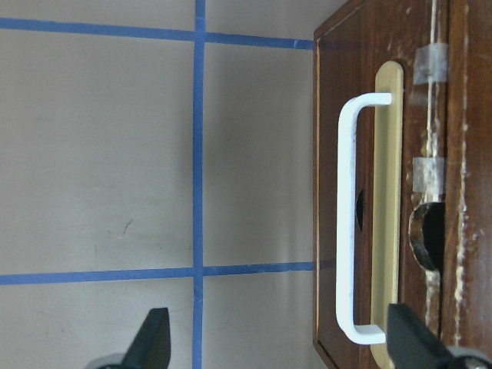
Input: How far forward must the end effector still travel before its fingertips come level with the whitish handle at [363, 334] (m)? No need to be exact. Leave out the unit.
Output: 0.08
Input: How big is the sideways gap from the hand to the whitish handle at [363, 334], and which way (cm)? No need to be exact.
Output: right by 7
